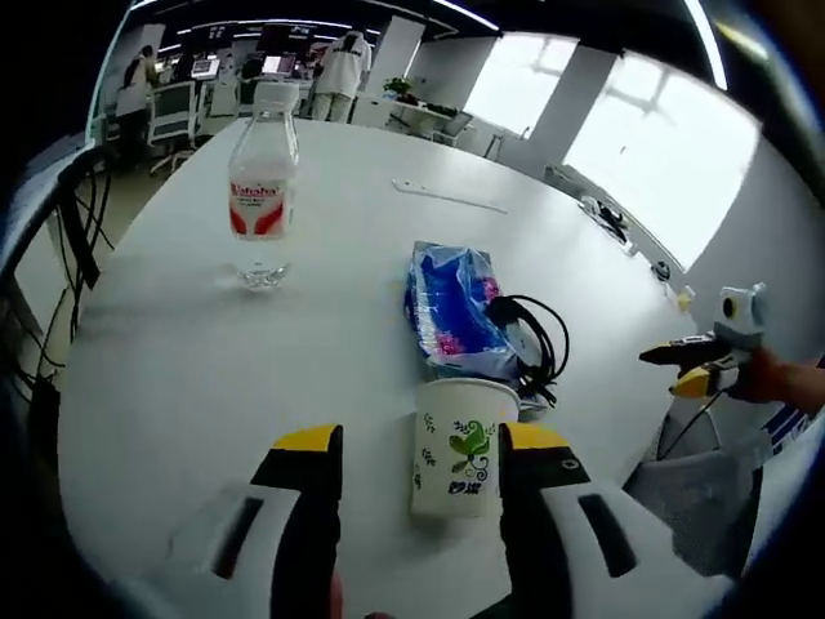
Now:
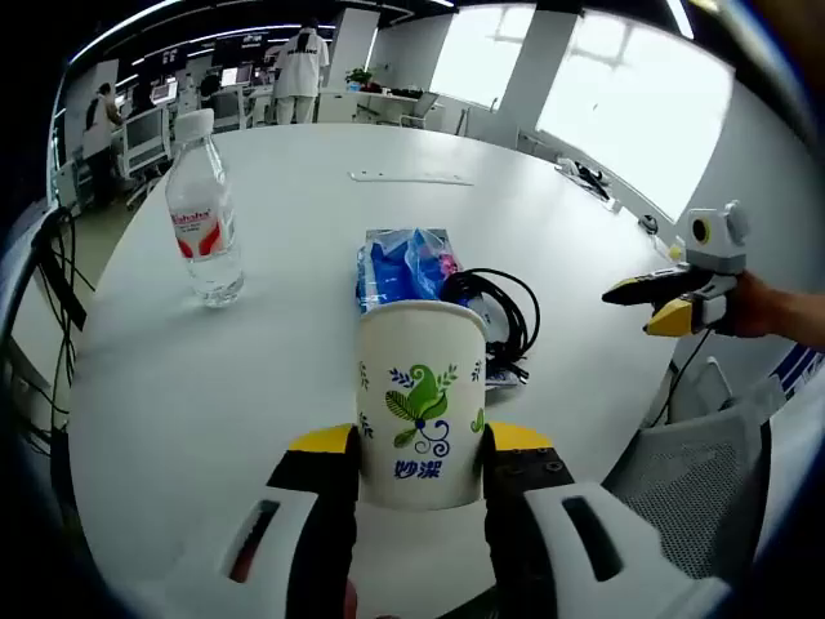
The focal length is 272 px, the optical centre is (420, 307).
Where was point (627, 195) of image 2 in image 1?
[643, 240]
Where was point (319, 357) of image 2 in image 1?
[364, 360]
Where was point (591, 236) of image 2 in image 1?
[609, 277]
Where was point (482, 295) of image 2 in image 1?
[519, 321]
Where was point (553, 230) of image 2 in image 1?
[577, 267]
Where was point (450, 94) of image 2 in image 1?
[483, 117]
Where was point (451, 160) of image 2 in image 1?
[487, 184]
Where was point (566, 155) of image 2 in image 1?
[589, 193]
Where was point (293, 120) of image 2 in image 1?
[327, 119]
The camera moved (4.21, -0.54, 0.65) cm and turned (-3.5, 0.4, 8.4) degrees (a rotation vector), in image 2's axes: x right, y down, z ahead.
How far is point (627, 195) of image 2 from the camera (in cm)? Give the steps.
In image 1: (643, 240)
Lens distortion: too large to triangulate
Depth ≈ 172.3 cm
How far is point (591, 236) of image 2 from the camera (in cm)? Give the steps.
In image 1: (609, 277)
Lens distortion: too large to triangulate
Depth ≈ 60.5 cm
